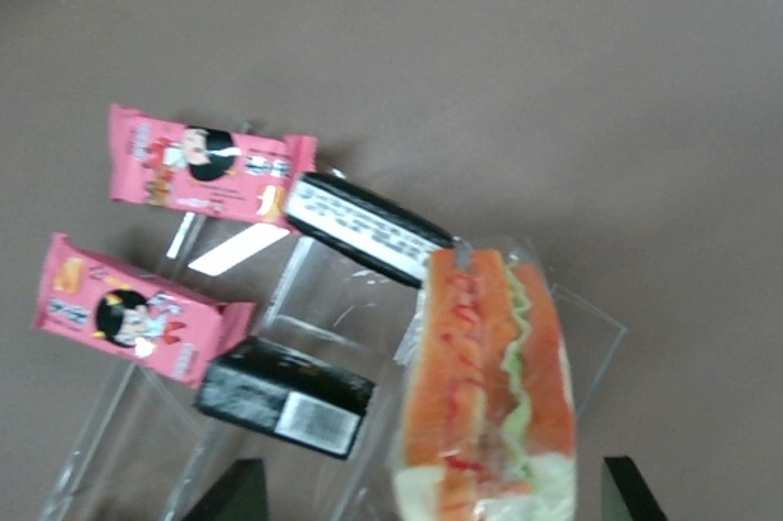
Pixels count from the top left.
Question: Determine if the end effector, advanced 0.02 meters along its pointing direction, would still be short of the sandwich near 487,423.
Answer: nope

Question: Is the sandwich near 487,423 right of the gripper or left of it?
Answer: right

